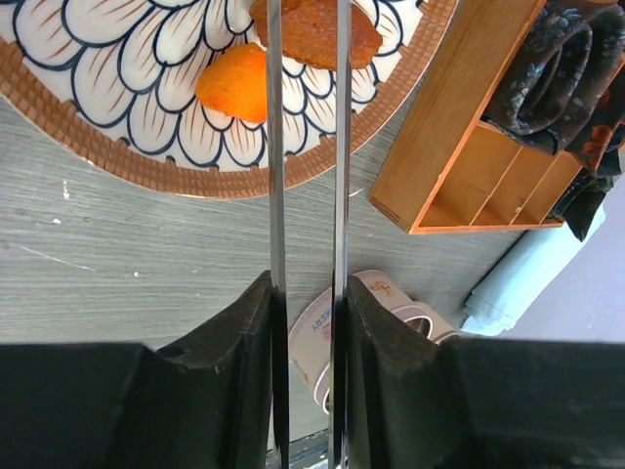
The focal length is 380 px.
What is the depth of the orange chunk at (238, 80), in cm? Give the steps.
True size ≈ 3.3 cm
Edge pixels: (226, 114), (253, 43)
Size in the image = √((253 − 226)² + (114 − 43)²) = 76 px
Distance from the camera = focal length × true size ÷ size in the image = 380 × 3.3 ÷ 76 = 16.5 cm
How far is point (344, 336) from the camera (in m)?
0.109
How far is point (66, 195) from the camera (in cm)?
17.7
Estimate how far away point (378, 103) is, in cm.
20.8
